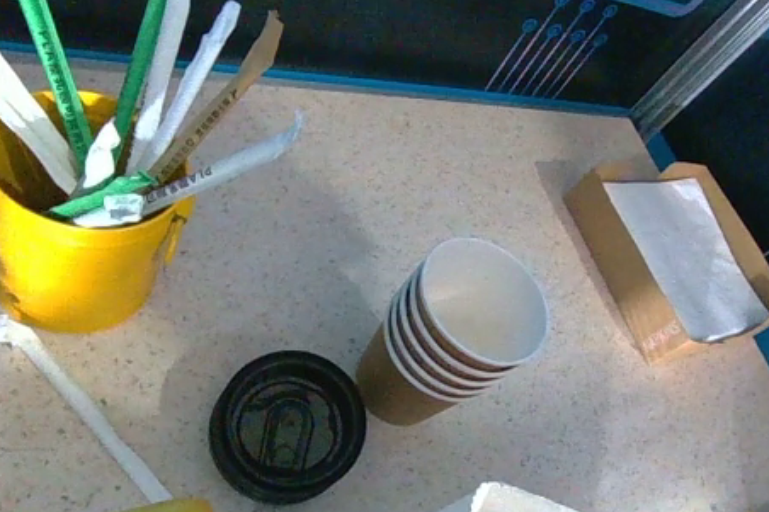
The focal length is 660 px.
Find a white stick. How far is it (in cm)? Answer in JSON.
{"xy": [14, 334], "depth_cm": 37.8}
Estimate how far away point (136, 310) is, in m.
0.424
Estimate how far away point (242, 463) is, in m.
0.381
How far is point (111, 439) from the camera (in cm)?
38.1
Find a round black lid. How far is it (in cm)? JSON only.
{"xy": [286, 424], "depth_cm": 41.5}
